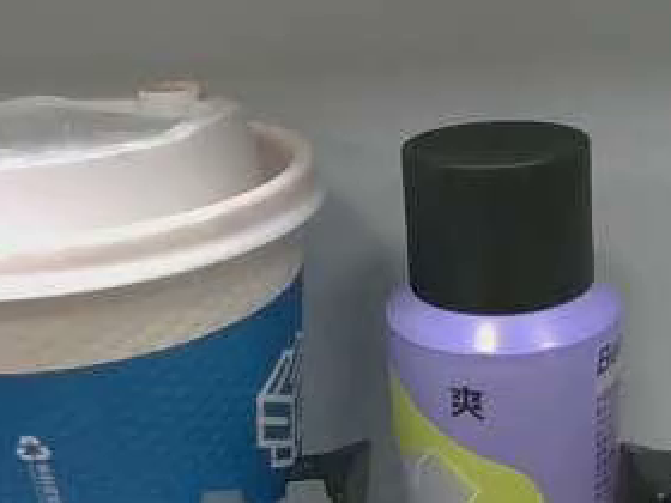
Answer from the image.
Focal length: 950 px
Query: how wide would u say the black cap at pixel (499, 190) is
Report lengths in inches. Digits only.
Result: 1.3
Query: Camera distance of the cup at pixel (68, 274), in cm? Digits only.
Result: 14.3
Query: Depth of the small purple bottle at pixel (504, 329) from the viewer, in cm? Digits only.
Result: 16.4
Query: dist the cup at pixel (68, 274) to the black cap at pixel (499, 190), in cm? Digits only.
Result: 7.0
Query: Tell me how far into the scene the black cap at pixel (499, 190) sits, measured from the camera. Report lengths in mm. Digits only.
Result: 161
